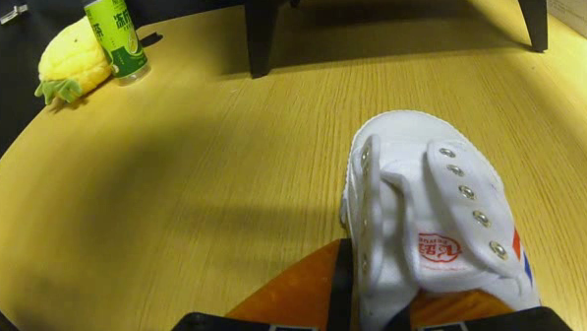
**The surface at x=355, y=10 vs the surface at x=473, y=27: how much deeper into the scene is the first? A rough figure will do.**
About 102 millimetres further away.

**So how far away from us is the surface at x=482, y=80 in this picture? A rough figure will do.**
254 millimetres.

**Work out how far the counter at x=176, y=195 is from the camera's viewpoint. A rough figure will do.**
Roughly 250 millimetres from the viewpoint.

